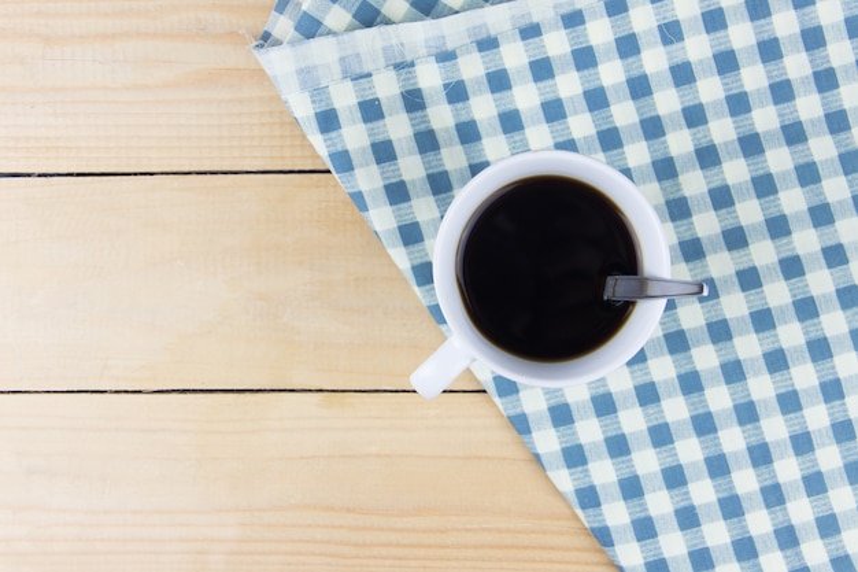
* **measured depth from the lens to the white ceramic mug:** 45.0 cm
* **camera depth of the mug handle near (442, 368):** 44.6 cm
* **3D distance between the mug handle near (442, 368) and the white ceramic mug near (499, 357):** 2.2 cm
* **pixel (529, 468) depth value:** 52.8 cm
